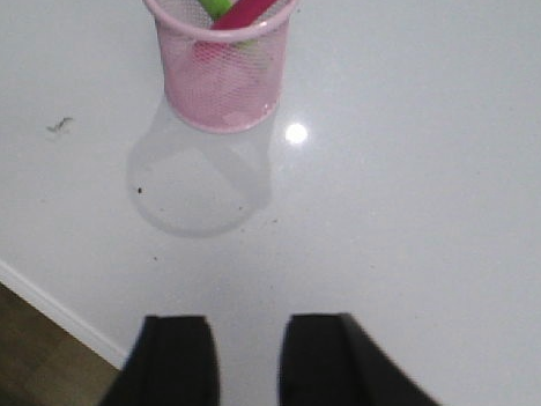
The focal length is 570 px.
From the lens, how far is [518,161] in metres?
0.388

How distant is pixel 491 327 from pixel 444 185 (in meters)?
0.093

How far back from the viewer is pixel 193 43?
303mm

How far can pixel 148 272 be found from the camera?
33.7cm

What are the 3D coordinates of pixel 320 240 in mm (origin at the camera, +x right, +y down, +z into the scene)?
(31, 23, 354)

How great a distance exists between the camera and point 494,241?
14.24 inches

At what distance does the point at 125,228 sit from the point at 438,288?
19.2 centimetres

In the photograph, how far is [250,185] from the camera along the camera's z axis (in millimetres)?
367

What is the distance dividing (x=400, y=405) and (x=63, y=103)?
13.93 inches

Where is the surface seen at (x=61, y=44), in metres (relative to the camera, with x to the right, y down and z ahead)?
(-0.152, -0.115, 0.407)

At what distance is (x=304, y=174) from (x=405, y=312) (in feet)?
0.348

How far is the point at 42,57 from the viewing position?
401 mm

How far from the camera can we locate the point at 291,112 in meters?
0.394

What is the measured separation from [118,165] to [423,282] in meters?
0.204

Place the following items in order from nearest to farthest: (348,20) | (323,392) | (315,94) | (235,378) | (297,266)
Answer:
(323,392) → (235,378) → (297,266) → (315,94) → (348,20)

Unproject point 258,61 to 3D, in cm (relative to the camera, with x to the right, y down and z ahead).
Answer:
(-0.7, -8.0, 32.5)

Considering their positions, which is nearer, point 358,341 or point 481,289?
point 358,341

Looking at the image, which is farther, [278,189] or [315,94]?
[315,94]

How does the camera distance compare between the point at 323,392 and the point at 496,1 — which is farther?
the point at 496,1

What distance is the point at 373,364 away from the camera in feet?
0.317

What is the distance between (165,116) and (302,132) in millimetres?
94

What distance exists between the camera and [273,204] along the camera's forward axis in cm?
36.2

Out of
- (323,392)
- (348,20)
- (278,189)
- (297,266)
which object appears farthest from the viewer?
(348,20)
